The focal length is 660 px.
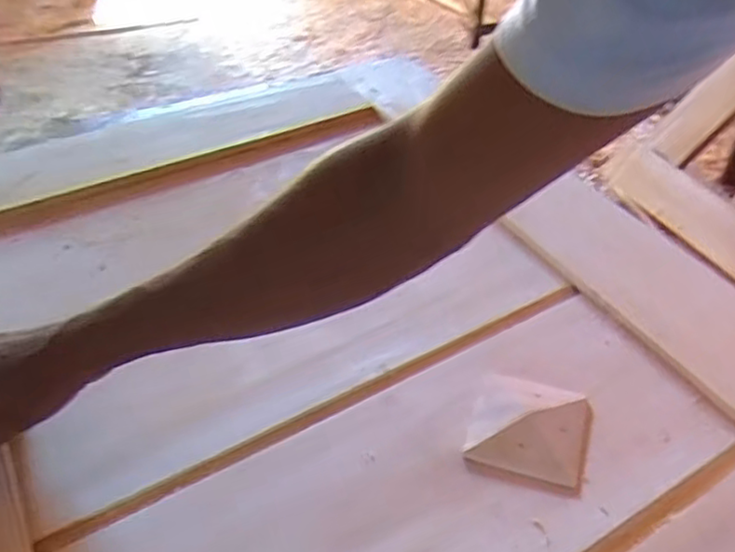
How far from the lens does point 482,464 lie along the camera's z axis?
0.509 meters

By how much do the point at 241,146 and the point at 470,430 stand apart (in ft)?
1.678

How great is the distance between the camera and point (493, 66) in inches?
12.44

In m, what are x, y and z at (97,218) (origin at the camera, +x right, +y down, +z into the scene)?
(-0.301, -0.064, 0.758)

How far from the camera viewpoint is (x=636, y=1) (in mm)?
255

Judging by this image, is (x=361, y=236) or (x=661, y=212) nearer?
(x=361, y=236)

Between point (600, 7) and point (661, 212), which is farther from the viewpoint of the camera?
point (661, 212)

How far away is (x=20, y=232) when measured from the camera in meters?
0.735

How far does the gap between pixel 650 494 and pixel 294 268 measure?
321mm

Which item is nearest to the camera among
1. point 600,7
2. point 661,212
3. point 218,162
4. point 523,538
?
point 600,7

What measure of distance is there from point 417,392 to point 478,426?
64 mm

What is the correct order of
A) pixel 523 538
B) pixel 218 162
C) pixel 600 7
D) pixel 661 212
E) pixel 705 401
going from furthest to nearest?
pixel 661 212 > pixel 218 162 > pixel 705 401 > pixel 523 538 > pixel 600 7

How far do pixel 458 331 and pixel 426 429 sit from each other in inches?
4.53

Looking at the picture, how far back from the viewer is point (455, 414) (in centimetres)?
54.2

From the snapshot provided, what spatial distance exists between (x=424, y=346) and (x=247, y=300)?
231 millimetres

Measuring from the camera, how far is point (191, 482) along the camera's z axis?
1.685ft

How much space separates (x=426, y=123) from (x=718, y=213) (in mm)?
1502

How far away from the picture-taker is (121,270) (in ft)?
2.378

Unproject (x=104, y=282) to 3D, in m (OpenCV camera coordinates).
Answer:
(-0.276, 0.007, 0.713)

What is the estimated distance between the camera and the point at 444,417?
541mm

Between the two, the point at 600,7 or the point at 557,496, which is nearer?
the point at 600,7

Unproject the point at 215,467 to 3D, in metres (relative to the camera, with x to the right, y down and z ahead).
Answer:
(-0.118, 0.149, 0.522)

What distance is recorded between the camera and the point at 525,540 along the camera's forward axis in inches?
18.25
